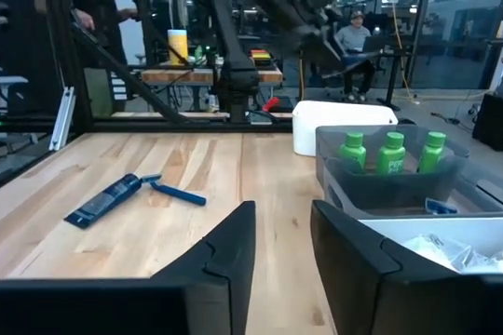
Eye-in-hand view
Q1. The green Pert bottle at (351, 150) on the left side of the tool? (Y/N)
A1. N

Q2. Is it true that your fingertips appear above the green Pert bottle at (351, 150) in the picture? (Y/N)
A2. N

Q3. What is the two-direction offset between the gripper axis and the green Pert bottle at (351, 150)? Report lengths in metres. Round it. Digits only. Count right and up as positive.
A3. 0.11, -0.07

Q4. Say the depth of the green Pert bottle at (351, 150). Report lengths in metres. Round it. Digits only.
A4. 0.42

